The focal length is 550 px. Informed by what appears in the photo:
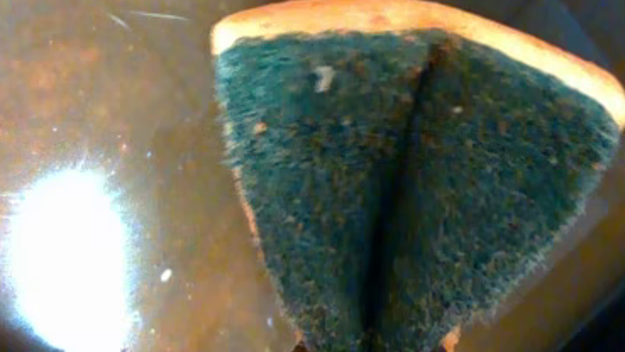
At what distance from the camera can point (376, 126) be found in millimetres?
72

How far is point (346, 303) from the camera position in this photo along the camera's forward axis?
0.236 feet

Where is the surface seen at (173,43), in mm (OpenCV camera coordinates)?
(-31, -30, 125)

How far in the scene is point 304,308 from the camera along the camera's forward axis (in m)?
0.07

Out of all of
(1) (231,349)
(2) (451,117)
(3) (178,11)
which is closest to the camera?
(2) (451,117)

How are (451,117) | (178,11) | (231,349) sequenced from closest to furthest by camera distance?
(451,117) < (178,11) < (231,349)

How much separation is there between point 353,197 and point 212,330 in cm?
8.6

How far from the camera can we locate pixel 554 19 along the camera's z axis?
0.428ft

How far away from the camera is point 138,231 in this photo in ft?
0.45

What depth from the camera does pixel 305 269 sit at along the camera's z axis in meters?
0.07

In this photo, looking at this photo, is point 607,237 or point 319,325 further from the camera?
point 607,237

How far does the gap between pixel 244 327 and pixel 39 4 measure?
0.291 feet

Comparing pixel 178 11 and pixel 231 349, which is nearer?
pixel 178 11

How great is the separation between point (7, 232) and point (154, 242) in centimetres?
3.2

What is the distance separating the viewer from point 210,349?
145 millimetres

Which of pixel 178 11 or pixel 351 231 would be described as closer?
pixel 351 231

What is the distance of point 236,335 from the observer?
14.5 centimetres

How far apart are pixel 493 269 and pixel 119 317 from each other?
10.2 cm

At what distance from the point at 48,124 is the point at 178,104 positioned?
2.8cm

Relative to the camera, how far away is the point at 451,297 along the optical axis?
0.07m

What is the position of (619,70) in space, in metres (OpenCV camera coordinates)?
(0.080, -0.028, 0.135)

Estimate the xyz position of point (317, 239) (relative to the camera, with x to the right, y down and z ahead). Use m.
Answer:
(0.001, 0.008, 0.072)
